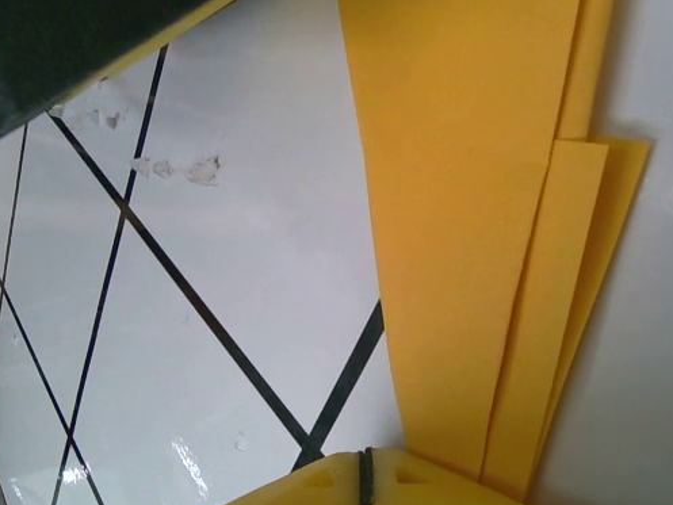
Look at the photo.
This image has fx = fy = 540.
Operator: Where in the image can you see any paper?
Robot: x=466, y=228
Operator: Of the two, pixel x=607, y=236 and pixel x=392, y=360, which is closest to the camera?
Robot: Pixel x=607, y=236
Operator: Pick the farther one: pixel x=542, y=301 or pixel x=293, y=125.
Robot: Pixel x=293, y=125
